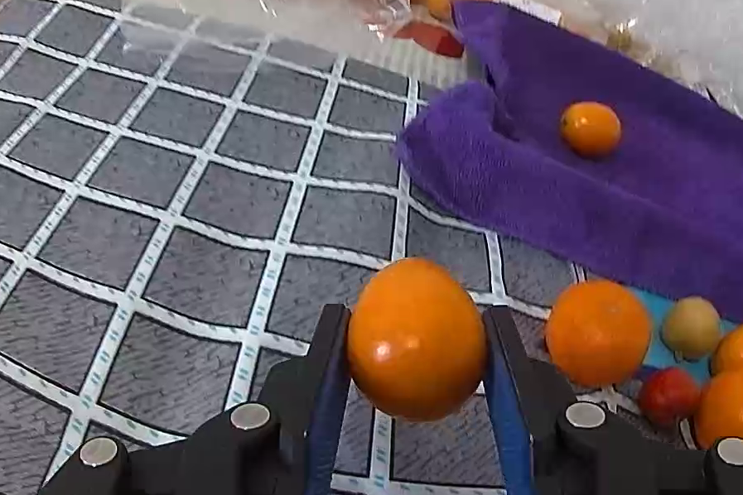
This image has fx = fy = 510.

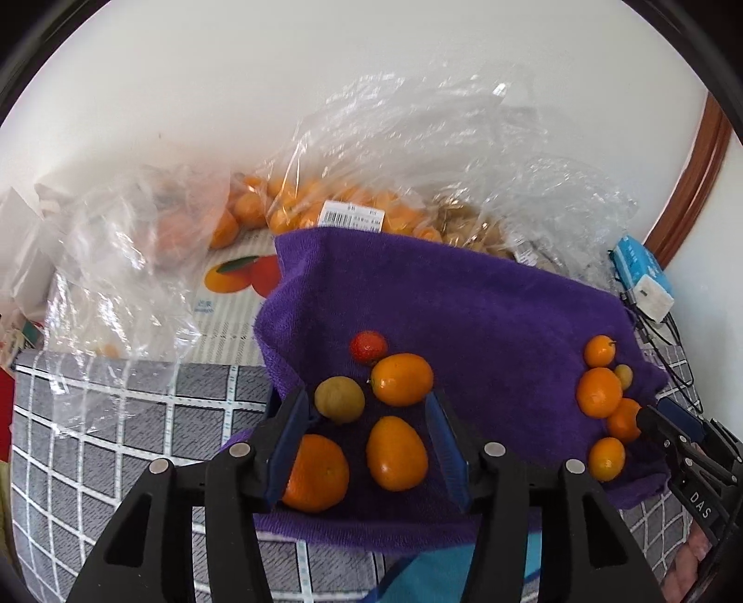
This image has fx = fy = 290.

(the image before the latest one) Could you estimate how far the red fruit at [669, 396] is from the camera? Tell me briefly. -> Close to 6.2 inches.
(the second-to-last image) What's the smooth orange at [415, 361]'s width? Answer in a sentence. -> I'd say 1.3 inches.
